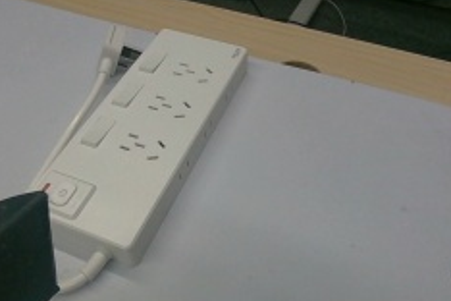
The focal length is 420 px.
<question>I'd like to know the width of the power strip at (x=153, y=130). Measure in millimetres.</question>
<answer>I'd estimate 91 millimetres.</answer>
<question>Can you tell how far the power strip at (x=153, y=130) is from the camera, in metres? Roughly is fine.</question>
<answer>It's 0.31 metres away.</answer>
